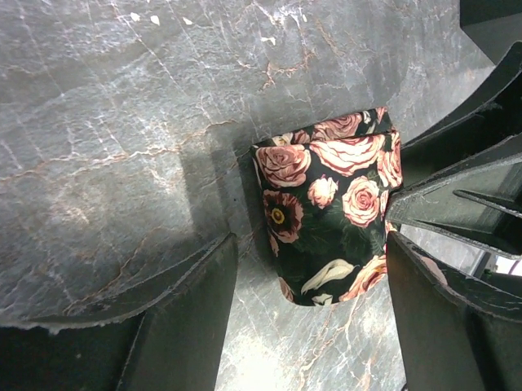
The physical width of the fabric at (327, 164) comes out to 5 cm.
